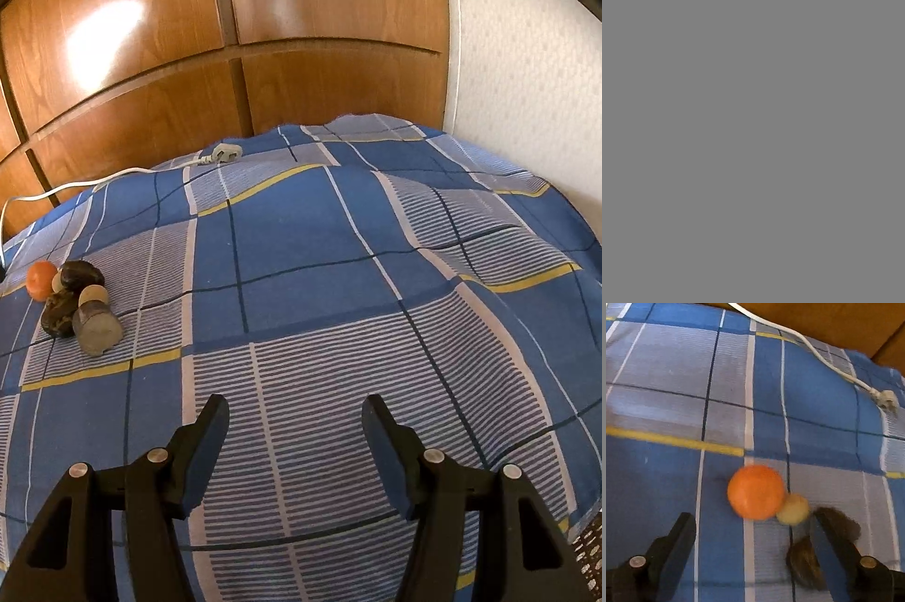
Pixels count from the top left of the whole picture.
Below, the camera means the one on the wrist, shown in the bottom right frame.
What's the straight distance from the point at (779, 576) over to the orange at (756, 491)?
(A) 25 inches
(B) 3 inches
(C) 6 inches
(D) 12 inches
B
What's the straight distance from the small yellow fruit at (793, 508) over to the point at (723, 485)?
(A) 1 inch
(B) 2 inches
B
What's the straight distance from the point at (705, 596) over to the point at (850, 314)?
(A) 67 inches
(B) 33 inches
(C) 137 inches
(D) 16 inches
D
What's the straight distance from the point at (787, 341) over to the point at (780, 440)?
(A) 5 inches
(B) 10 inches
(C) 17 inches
A
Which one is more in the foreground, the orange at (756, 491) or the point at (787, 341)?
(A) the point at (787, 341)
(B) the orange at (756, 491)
B
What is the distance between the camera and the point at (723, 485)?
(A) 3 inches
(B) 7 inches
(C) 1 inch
B
